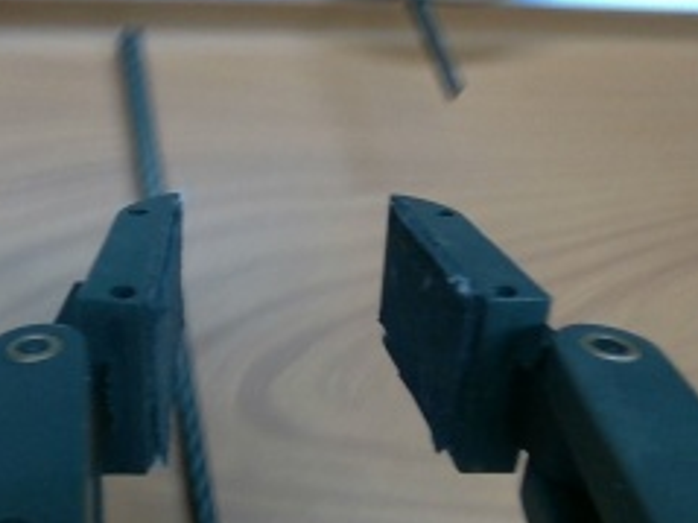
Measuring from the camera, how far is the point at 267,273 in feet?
0.552

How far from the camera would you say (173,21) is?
0.183 metres

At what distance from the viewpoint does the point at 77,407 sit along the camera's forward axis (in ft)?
0.200

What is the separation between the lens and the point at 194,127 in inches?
6.95

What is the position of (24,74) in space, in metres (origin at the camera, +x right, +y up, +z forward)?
(-0.088, 0.051, 0.160)

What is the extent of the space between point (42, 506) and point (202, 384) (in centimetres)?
10.0

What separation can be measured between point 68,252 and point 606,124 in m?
0.198

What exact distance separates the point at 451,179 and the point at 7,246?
13.3cm

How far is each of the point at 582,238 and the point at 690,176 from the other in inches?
2.68

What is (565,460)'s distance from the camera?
0.075 meters

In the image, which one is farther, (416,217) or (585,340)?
(416,217)

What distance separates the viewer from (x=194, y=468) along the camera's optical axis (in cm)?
13.9

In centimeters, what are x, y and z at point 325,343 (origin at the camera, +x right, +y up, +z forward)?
(-0.7, -2.1, 16.7)

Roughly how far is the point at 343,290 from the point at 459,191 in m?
0.056

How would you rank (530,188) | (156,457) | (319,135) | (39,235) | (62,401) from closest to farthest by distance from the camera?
(62,401), (156,457), (39,235), (319,135), (530,188)

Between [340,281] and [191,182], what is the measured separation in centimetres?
4.9

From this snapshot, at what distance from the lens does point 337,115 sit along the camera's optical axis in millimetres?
200

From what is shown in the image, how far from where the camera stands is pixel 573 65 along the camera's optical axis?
0.256 m

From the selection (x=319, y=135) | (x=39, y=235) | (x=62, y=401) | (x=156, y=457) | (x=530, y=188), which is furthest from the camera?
(x=530, y=188)

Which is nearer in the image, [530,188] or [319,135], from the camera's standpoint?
[319,135]

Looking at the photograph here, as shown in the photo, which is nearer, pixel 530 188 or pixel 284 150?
pixel 284 150

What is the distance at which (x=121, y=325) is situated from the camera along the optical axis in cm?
7.4

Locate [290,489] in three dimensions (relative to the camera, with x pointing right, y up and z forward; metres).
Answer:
(-0.014, -0.053, 0.148)
